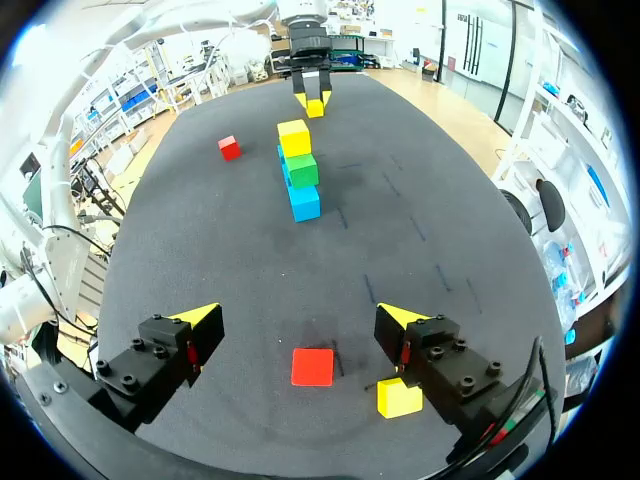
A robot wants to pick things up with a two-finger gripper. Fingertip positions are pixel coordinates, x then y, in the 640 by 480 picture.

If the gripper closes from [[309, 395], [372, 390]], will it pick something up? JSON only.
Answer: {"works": false, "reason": "slips"}

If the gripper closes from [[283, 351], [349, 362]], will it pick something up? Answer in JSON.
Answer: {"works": true}

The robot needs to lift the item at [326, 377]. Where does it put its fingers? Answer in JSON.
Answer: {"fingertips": [[285, 365], [344, 365]]}

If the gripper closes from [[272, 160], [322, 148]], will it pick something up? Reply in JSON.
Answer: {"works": true}

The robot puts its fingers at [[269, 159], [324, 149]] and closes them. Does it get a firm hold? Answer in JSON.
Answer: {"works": true}

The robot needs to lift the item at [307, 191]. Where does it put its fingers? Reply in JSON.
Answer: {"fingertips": [[267, 165], [329, 150]]}

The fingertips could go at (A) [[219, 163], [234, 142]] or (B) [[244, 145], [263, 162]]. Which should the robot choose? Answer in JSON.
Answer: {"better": "A", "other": "slips"}

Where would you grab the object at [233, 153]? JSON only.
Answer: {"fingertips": [[217, 157], [243, 146]]}

